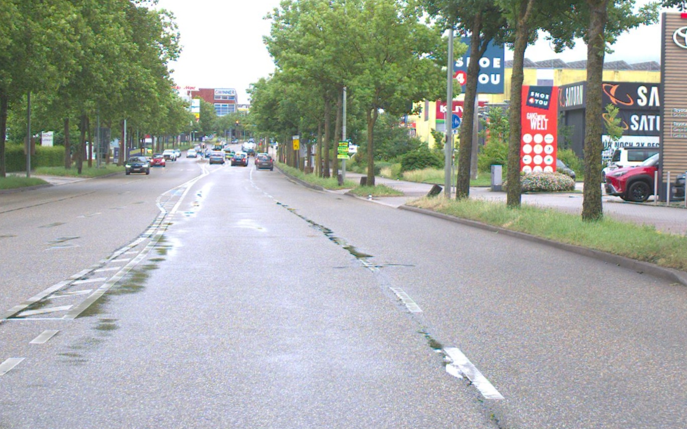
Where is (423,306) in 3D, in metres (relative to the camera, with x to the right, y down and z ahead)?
(0.79, 0.89, 17.00)

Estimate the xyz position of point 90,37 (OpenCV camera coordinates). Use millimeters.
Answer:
(-10667, -7379, 72420)

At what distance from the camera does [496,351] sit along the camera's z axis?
13.2 meters

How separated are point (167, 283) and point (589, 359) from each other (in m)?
7.68

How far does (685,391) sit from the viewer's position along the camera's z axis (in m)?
11.1

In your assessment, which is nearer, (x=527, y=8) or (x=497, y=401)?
(x=497, y=401)

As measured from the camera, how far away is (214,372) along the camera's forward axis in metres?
11.9

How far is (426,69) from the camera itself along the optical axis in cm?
6709

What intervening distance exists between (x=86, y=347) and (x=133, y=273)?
780 centimetres

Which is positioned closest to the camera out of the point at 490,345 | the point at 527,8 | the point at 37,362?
the point at 37,362

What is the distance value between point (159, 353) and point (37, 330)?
6.79ft

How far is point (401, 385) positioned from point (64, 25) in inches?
2143

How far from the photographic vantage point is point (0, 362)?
1212 cm

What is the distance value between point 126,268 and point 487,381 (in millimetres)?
11045

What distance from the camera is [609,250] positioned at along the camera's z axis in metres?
24.6

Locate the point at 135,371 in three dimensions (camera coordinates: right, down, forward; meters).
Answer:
(-1.43, 1.07, 11.82)

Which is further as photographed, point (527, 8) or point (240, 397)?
point (527, 8)

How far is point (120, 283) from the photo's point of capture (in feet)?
63.1

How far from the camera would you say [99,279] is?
65.8ft

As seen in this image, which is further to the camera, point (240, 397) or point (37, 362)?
point (37, 362)

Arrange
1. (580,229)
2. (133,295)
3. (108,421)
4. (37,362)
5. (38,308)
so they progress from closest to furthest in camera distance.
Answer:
(108,421) → (37,362) → (38,308) → (133,295) → (580,229)

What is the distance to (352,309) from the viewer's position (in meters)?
16.7

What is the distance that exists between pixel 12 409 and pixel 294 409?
1676 mm
